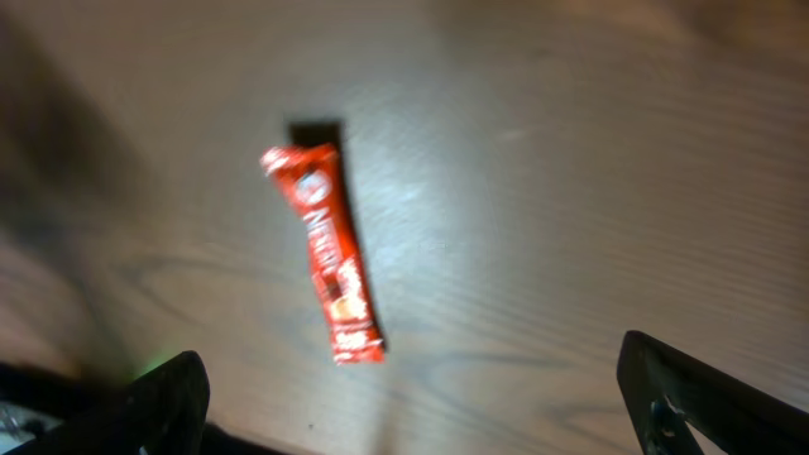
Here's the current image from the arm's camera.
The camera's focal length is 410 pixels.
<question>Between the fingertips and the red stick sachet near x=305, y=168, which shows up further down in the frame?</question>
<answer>the fingertips</answer>
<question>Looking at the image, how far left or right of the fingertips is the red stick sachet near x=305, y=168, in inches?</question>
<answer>left 1.9 inches</answer>
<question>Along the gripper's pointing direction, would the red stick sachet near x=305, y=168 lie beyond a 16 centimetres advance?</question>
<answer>nope</answer>
